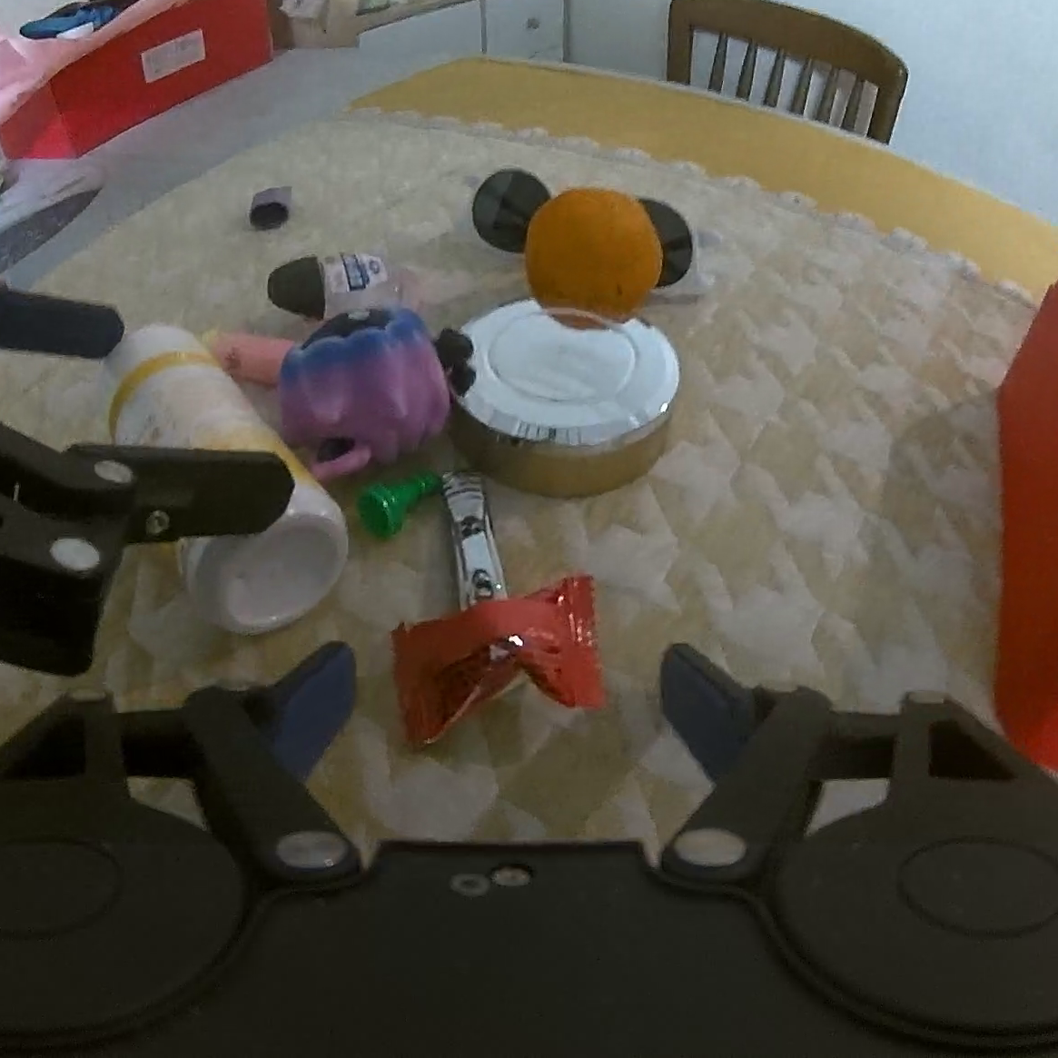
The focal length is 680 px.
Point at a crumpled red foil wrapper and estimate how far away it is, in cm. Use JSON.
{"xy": [496, 667], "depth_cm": 15.0}
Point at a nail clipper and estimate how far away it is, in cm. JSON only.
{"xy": [473, 540], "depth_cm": 18.7}
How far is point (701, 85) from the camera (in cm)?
101.1
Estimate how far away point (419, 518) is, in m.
0.201
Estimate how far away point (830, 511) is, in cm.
20.0
